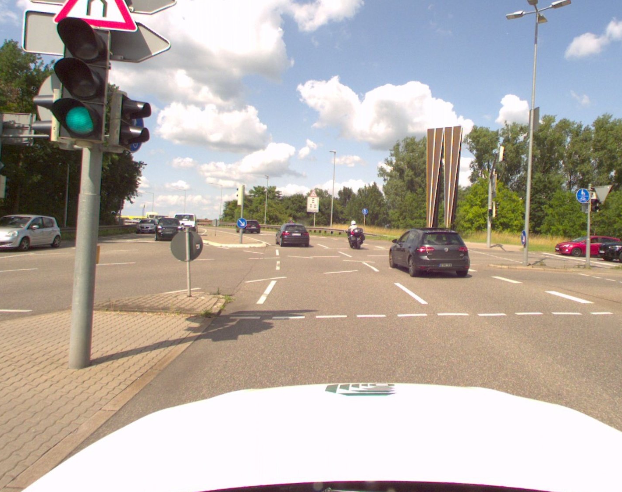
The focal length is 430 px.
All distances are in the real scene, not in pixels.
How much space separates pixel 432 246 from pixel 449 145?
117 ft

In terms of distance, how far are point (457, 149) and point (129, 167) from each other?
33.0m

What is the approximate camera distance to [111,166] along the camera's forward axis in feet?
127

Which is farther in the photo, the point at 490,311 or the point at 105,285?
the point at 105,285

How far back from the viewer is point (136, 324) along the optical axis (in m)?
6.48

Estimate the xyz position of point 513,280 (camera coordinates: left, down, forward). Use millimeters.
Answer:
(-5773, 975, 11603)

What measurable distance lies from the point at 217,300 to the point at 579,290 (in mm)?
8486

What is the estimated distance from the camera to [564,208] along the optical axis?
6471 cm

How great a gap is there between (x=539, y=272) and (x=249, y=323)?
11160 millimetres

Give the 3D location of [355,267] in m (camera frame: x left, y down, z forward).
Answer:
(-1.69, 0.76, 15.39)

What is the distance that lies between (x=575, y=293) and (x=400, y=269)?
241 inches

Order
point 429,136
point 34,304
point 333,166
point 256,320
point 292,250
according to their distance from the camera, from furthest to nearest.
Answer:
point 429,136
point 333,166
point 292,250
point 34,304
point 256,320

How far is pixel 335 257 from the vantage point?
19.5 metres

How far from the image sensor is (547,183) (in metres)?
74.8

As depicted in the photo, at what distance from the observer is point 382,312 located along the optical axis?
24.1 ft

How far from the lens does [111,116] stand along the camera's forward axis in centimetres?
463

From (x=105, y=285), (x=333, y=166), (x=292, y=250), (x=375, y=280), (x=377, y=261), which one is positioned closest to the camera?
(x=105, y=285)

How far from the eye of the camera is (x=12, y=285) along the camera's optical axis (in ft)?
32.8

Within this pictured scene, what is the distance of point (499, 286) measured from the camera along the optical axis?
413 inches

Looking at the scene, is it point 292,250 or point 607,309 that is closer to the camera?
point 607,309

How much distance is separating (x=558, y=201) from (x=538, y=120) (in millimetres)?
61261

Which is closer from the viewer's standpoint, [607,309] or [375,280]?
[607,309]

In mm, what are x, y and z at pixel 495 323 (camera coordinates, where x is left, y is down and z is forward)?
(-2902, 1199, 6454)
